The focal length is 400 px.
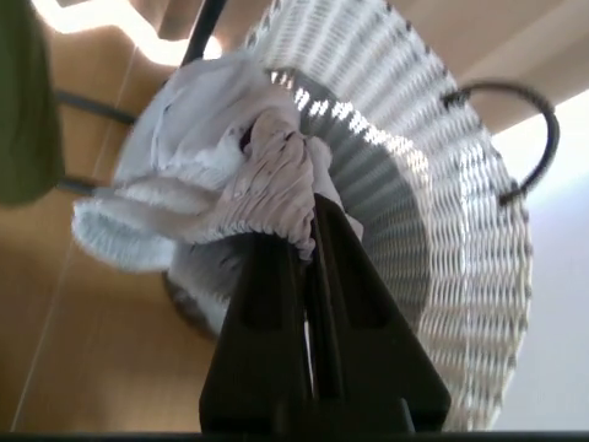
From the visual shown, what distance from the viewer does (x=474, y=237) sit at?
0.483 m

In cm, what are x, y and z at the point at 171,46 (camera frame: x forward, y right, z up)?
(78.4, -24.7, 35.2)

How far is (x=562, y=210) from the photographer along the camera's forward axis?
0.788 meters

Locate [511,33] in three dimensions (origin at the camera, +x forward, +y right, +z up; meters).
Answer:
(0.754, 0.400, 0.346)

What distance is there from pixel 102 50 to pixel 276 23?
0.418 m

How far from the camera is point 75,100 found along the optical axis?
0.688 meters

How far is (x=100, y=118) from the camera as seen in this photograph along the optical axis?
0.701 meters

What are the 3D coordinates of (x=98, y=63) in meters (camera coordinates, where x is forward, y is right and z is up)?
(0.720, -0.365, 0.295)

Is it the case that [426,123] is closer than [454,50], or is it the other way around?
[426,123]

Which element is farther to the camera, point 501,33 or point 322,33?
point 501,33

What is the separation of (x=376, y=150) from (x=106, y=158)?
18.34 inches

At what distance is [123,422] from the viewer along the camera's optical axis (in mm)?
619

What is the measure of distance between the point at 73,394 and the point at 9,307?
168 mm

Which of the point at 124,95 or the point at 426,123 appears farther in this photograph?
the point at 124,95

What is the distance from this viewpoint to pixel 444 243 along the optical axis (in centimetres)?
52.0

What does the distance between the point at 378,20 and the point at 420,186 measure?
216 millimetres

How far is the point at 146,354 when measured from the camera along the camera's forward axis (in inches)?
25.58

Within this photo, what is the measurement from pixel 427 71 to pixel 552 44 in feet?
1.503

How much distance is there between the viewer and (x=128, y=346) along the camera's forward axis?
643mm

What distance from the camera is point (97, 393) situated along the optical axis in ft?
1.996

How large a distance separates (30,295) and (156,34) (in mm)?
537
